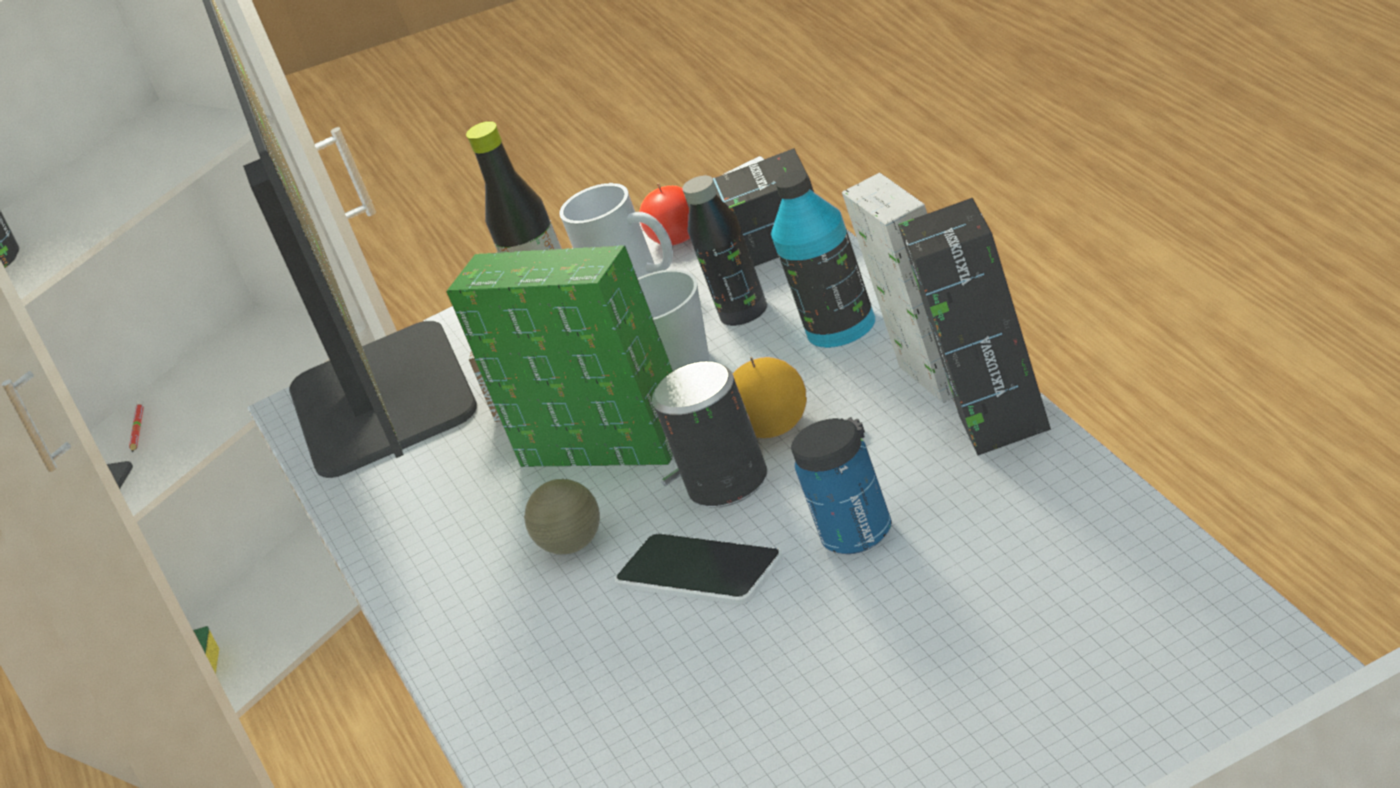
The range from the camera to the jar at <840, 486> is 2.29m.
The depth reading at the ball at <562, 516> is 2.42m.
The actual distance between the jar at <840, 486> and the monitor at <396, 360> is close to 0.70m.
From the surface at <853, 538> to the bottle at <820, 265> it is 0.35m.
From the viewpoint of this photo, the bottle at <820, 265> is 2.57m away.
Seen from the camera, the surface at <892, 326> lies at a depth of 2.51m.
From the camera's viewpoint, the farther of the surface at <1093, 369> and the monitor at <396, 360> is the surface at <1093, 369>.
